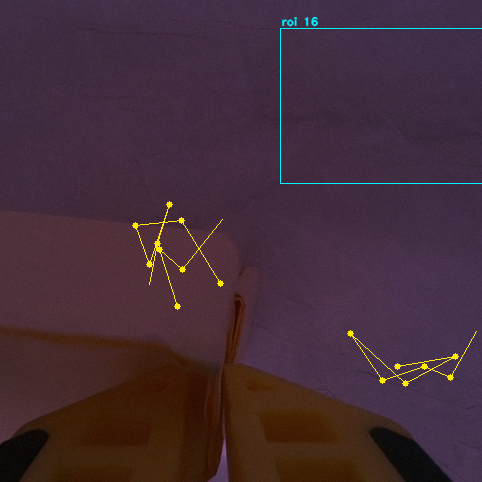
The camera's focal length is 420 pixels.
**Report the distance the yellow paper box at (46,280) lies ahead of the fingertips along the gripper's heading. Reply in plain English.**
1.3 cm more.

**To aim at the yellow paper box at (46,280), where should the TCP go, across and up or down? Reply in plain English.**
Translate 3.7 cm to the left and 1.9 cm up.

